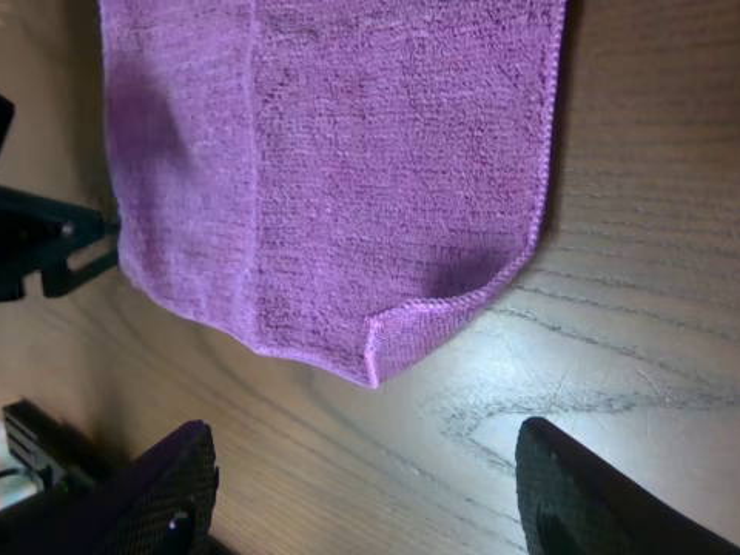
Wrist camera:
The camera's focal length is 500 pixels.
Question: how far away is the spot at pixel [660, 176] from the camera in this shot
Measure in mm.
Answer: 158

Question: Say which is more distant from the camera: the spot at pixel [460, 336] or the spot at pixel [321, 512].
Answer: spot at pixel [321, 512]

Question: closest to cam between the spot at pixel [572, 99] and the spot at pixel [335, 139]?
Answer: spot at pixel [572, 99]

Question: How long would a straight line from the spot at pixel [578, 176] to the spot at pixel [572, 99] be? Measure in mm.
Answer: 26

